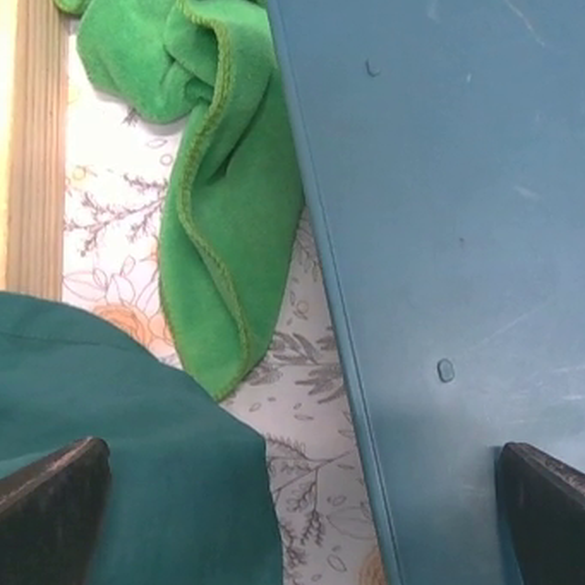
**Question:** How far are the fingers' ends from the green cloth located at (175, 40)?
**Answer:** 9.8 in.

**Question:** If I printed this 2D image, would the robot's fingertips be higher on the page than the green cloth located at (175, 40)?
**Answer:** No.

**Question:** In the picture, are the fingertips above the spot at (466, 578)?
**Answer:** Yes.

